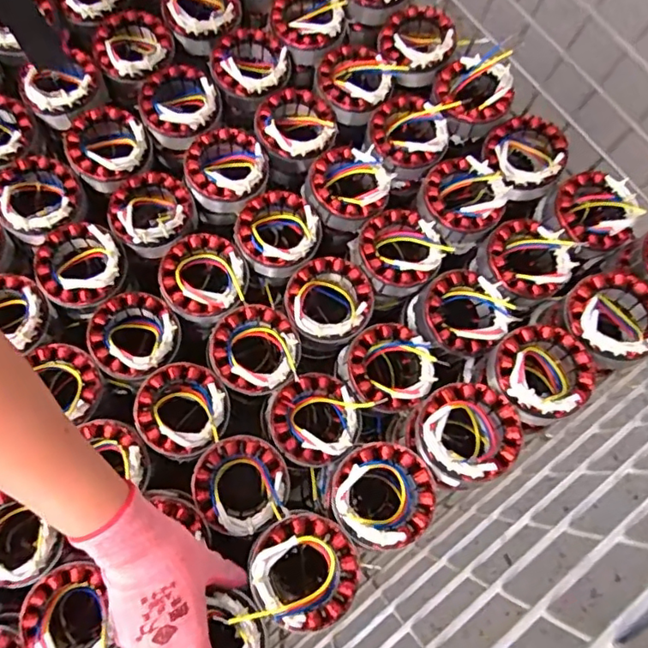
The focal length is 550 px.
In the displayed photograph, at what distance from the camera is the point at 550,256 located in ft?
1.92

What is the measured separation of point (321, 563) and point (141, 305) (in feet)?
1.04

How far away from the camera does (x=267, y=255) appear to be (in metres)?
0.54

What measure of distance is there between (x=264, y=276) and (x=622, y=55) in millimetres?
385

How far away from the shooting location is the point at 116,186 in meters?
0.60

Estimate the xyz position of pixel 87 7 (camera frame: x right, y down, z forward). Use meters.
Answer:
(-0.262, -0.349, 0.606)

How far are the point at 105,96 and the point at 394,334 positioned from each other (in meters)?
0.41

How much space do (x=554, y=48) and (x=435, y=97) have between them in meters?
0.13

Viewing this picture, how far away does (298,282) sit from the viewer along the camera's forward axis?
55.5 centimetres

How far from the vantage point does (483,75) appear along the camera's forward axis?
0.63m

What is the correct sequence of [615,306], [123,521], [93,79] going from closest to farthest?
[123,521] < [615,306] < [93,79]

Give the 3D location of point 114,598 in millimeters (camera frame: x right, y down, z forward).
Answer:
(-153, 200, 392)

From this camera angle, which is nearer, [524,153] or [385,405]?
[385,405]

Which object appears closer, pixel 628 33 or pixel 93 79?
pixel 628 33

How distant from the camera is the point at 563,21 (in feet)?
1.75

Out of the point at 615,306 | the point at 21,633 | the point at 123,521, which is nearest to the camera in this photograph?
the point at 123,521

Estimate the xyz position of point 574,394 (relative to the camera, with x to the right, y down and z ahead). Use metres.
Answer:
(0.212, 0.060, 0.474)

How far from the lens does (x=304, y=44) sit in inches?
24.41

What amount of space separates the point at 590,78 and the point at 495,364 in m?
0.29

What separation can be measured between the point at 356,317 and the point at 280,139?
203 mm

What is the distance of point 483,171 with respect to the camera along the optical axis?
0.58 m

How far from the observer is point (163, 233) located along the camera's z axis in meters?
0.55
